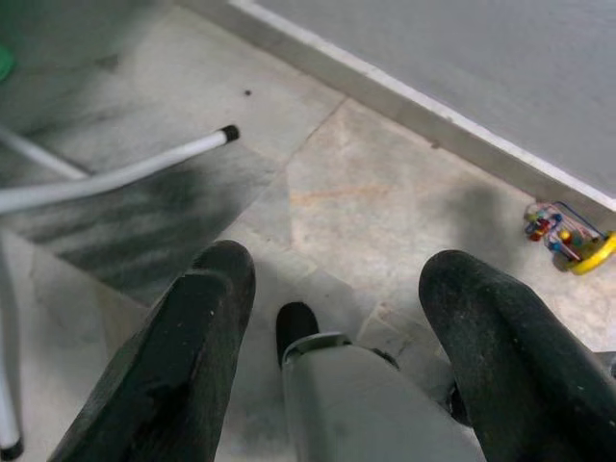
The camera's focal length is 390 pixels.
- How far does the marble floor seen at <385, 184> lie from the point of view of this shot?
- It's roughly 67.4 centimeters from the lens.
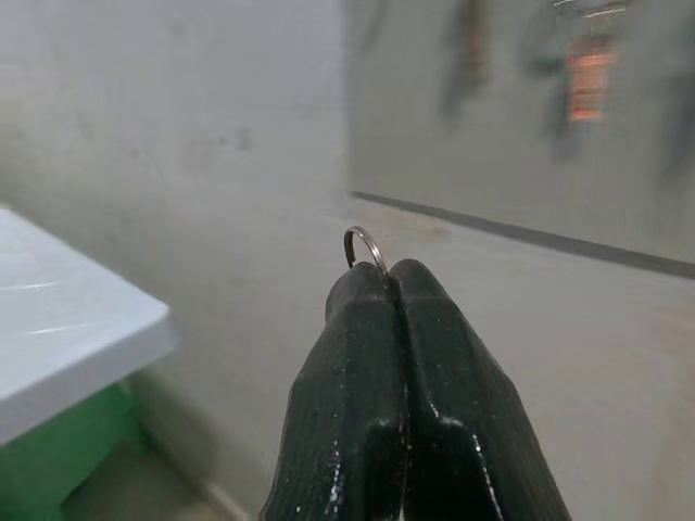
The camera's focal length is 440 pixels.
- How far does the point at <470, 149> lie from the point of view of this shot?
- It's roughly 29.5 centimeters from the lens.
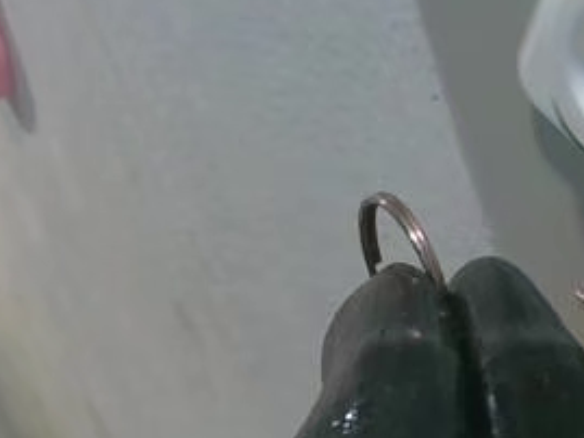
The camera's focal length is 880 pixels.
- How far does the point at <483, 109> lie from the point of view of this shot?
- It's roughly 15.1 centimeters from the lens.
